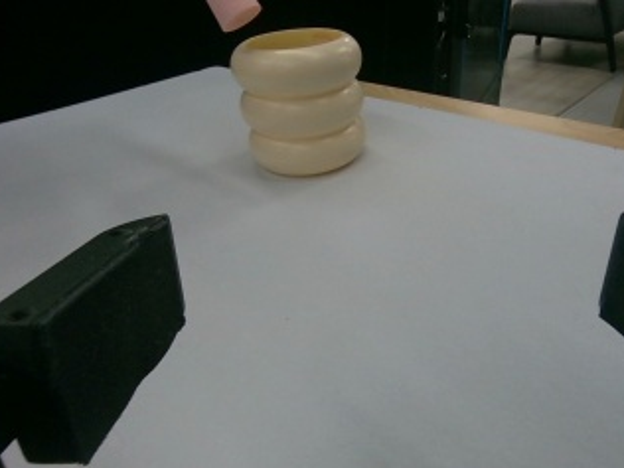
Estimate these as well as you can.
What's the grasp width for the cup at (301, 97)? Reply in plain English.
About 95 mm, judging by the image.
